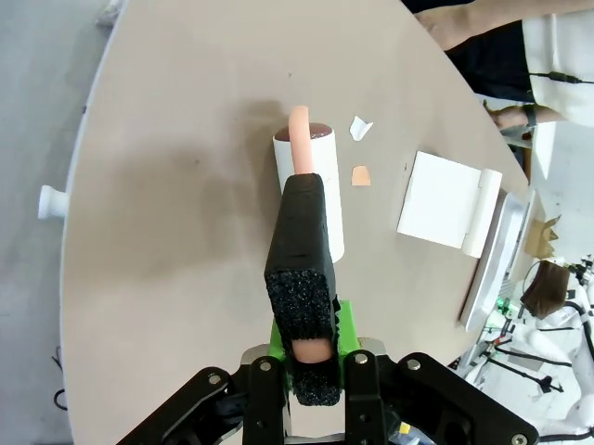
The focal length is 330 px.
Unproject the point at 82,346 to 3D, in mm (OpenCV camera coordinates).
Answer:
(-151, 72, 185)

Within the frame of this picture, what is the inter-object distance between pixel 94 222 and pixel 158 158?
0.056m

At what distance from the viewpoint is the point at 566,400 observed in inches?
96.65

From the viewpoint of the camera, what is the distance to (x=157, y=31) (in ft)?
0.516

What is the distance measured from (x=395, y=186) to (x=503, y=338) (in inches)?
84.44

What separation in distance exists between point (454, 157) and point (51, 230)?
1.020 metres

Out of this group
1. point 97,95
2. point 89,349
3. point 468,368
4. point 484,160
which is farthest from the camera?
point 468,368

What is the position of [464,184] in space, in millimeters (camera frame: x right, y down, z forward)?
(196, -67, 376)

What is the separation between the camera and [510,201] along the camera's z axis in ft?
2.546

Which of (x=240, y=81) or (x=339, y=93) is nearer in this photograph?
(x=240, y=81)

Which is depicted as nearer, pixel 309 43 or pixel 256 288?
pixel 309 43

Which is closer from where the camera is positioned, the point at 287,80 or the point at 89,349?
the point at 89,349

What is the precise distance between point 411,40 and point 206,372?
372 mm

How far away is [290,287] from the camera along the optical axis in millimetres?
102

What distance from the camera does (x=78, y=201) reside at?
16.2 cm

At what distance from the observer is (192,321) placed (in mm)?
243

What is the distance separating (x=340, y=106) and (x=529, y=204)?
2077 mm

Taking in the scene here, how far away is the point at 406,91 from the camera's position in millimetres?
333

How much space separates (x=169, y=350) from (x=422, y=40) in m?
0.412

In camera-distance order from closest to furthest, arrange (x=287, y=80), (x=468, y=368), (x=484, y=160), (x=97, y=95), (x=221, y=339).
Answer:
(x=97, y=95), (x=287, y=80), (x=221, y=339), (x=484, y=160), (x=468, y=368)

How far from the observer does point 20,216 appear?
0.703 metres

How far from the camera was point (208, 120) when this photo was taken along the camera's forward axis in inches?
7.96

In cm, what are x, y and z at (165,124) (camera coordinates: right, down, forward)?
(-8.5, -7.0, 18.4)
